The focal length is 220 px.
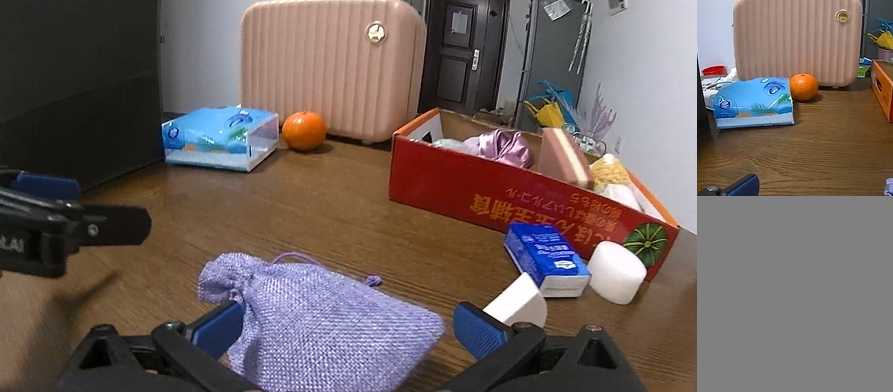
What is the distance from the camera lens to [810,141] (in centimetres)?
32.3

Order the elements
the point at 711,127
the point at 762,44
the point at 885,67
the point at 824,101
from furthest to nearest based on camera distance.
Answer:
the point at 885,67 → the point at 762,44 → the point at 824,101 → the point at 711,127

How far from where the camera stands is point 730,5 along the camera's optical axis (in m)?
2.564

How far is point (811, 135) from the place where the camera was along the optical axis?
1.109 ft

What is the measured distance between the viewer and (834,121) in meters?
0.381

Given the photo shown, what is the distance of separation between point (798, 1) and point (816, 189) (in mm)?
393

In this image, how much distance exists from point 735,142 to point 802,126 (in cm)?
11.6

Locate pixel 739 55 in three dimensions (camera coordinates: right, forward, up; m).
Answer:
(-0.139, 0.519, 0.105)

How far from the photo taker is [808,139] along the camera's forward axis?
1.077 feet

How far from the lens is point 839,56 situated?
1.602 ft

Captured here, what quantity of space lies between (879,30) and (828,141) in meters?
2.688

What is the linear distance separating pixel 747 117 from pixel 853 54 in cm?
28.3

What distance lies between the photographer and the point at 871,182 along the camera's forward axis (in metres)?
0.232

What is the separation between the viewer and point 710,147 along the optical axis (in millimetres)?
315

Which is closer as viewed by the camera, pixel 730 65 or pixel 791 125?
pixel 791 125

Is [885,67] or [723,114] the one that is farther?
[885,67]

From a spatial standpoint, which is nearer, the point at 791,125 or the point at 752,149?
the point at 752,149

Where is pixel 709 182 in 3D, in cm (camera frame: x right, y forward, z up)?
(-11.2, 24.3, -10.2)

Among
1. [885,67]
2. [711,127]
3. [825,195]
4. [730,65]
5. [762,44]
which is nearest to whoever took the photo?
[825,195]

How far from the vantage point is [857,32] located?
1.528 ft

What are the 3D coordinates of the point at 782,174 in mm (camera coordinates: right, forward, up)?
(-17, 256, -93)

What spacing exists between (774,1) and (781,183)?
389 millimetres

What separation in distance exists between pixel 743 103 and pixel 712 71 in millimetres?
2654
